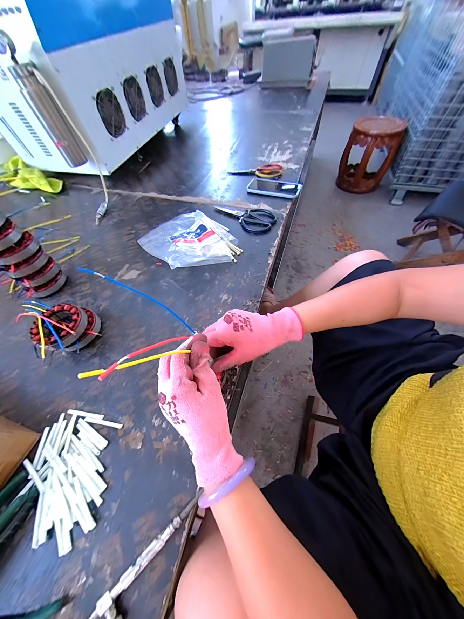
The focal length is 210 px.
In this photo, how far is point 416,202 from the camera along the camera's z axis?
4.588 ft

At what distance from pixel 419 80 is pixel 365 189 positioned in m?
0.61

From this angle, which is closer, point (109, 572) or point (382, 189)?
point (109, 572)

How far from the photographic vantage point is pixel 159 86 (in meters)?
0.89

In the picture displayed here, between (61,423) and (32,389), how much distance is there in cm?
10.2

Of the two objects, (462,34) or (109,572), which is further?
(462,34)

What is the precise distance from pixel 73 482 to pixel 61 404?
4.98 inches

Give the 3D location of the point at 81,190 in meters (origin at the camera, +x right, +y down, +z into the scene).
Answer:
(-0.565, -0.444, 0.778)

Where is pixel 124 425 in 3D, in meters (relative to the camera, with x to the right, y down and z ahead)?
(-0.172, 0.185, 0.332)

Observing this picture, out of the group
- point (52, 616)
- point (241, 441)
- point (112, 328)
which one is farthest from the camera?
point (241, 441)

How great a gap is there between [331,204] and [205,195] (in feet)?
3.94

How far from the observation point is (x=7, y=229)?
0.39m

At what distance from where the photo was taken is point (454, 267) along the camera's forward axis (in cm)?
26.9

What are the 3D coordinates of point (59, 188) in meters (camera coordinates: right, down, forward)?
(-0.627, -0.440, 0.757)

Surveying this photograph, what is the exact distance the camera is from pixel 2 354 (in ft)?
1.37

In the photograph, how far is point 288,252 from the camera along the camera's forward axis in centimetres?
129.9

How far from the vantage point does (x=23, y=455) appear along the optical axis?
30.9cm

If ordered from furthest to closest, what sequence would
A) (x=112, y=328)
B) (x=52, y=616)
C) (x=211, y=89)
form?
(x=211, y=89)
(x=112, y=328)
(x=52, y=616)

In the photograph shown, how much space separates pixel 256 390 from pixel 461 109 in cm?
171.6

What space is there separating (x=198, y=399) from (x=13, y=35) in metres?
0.94

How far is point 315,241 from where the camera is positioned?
1.32m

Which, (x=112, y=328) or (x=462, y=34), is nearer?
(x=112, y=328)

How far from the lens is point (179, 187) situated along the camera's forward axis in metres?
0.74
